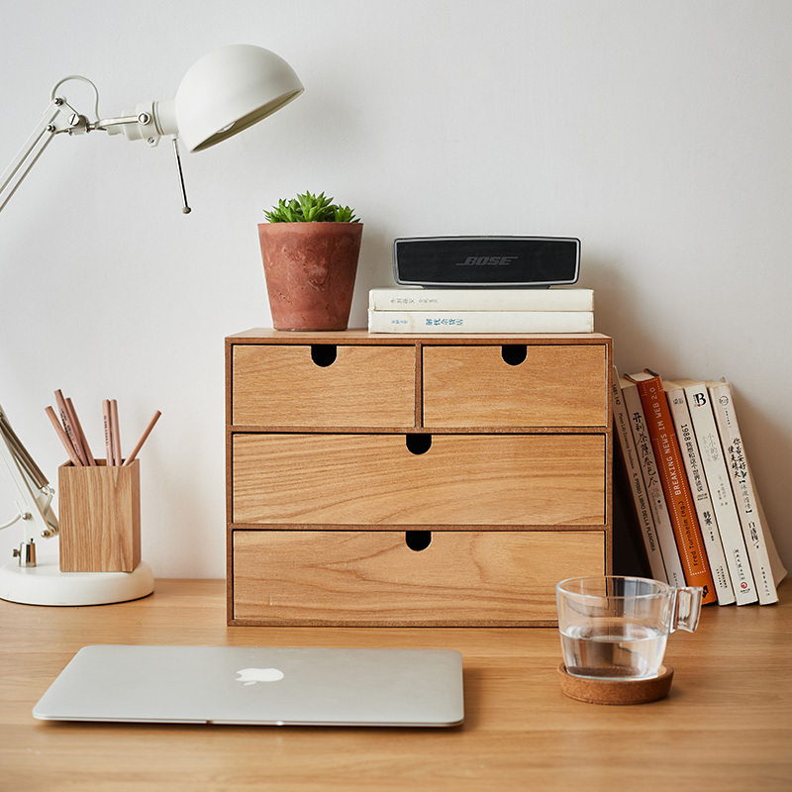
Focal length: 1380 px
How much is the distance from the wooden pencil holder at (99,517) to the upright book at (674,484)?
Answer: 55 cm.
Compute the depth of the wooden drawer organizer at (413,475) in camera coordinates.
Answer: 125 cm.
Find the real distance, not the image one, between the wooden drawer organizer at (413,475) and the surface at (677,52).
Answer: 51 cm.
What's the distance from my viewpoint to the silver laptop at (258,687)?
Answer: 108 cm.
